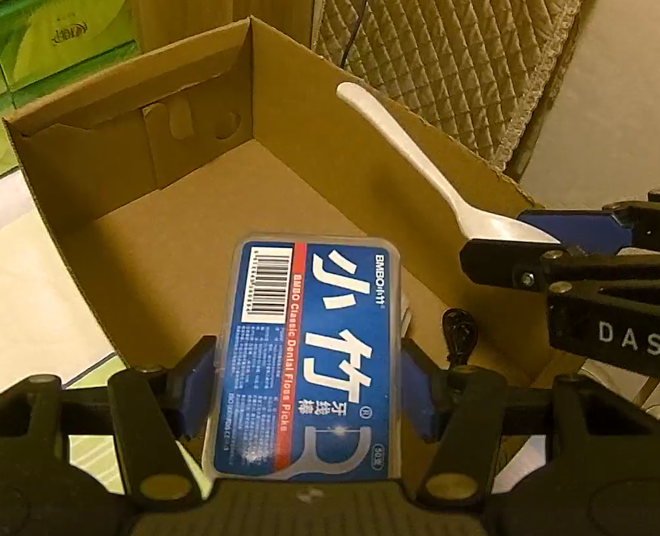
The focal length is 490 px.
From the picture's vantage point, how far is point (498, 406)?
3.40 inches

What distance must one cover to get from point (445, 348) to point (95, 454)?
0.246 m

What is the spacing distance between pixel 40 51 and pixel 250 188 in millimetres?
227

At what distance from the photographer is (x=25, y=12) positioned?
1.006ft

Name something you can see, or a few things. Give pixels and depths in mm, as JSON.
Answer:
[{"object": "floss-pick box", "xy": [311, 361], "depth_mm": 136}]

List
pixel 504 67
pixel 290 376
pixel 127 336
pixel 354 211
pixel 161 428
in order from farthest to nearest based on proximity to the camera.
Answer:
pixel 504 67, pixel 354 211, pixel 127 336, pixel 290 376, pixel 161 428

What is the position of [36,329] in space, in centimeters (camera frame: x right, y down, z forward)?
(-21.3, 4.8, 31.3)

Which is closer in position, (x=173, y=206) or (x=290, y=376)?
(x=290, y=376)

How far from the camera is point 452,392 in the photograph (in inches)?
4.04

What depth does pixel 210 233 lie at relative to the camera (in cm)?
38.0

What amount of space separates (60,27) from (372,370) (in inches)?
15.41

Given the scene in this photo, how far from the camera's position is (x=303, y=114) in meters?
0.368

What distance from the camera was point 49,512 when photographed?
0.052 metres

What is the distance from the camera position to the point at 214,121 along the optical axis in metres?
0.396

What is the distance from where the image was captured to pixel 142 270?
35.1 centimetres

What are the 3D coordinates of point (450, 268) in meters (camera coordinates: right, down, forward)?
(0.083, 0.001, 0.336)

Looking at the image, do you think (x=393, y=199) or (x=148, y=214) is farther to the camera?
(x=148, y=214)

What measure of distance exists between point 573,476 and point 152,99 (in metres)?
0.356
